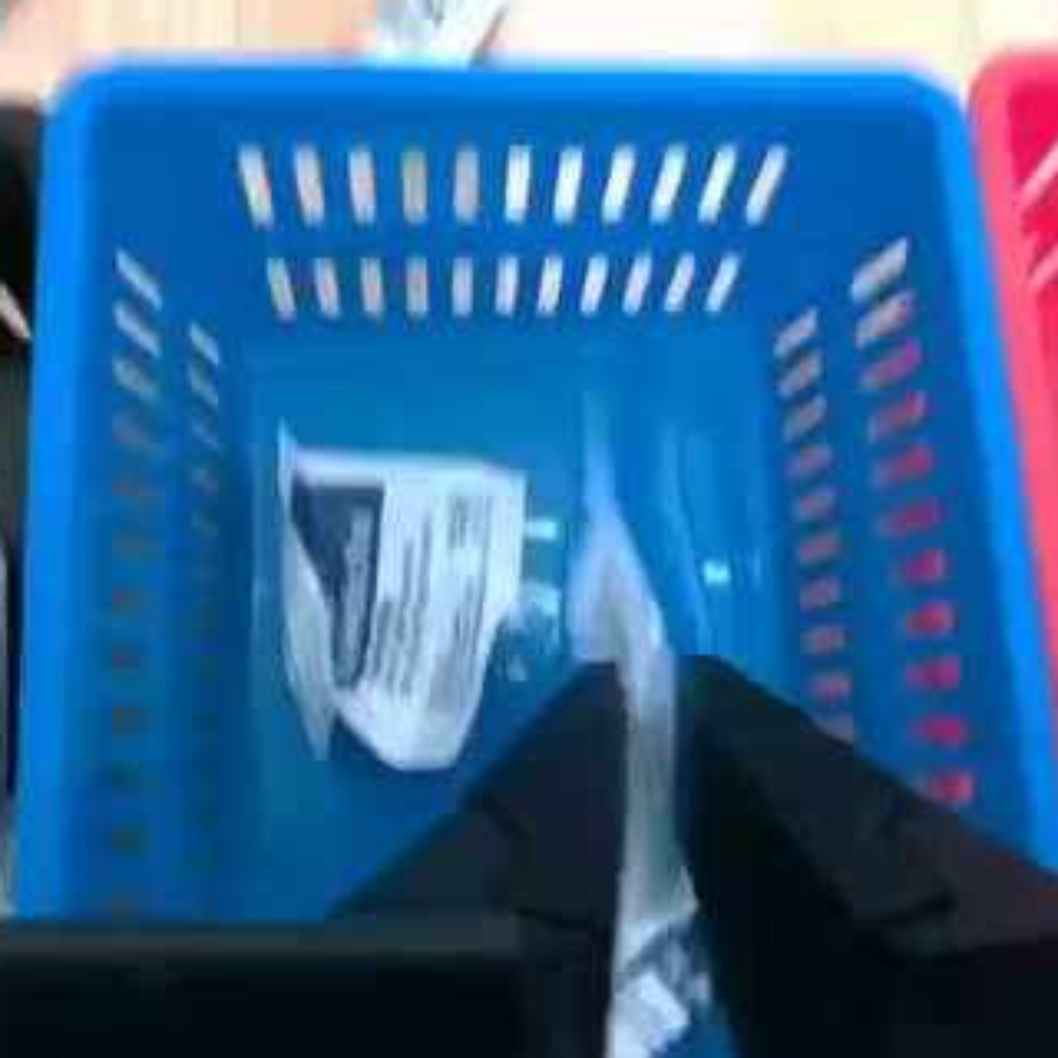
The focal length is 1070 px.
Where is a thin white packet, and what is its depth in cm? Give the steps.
Location: (398, 524)
Endpoints: (370, 748), (408, 453)
Size in the image = sqrt((408 - 370)^2 + (748 - 453)^2) = 297 px
Real size: about 4.6 cm
Depth = focal length * real size / size in the image = 1070 * 4.6 / 297 = 16.6 cm
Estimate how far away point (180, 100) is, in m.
0.126
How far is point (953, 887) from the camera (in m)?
0.060
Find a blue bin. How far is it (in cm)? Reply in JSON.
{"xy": [385, 259], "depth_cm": 15.8}
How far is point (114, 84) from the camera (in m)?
0.124
